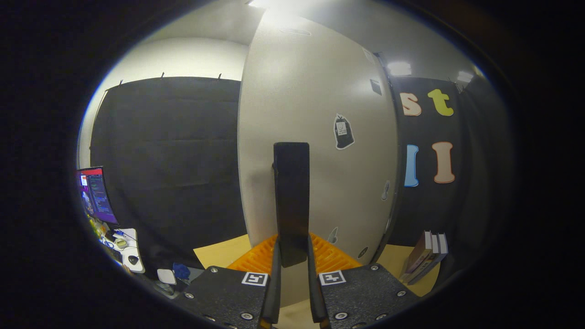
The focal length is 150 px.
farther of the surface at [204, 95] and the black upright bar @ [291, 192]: The surface at [204, 95].
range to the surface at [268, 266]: 82 mm.
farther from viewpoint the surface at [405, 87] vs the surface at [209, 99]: The surface at [209, 99].
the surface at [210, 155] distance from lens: 1012 mm.
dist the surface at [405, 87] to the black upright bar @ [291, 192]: 1276 mm.
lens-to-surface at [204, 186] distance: 989 mm.
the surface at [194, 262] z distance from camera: 819 mm.
